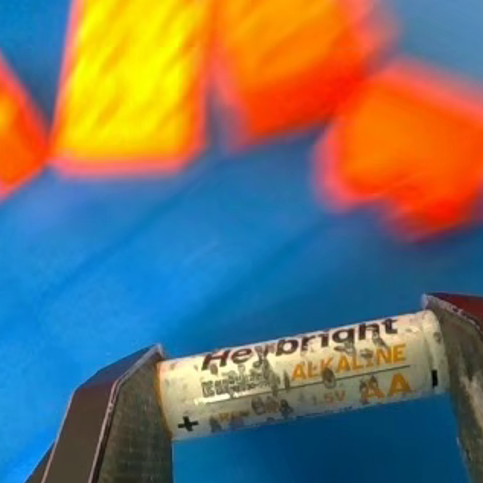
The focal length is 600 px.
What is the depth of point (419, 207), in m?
0.118
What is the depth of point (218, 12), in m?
0.133
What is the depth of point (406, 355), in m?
0.094
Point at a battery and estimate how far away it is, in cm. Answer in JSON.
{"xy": [302, 375], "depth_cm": 9.6}
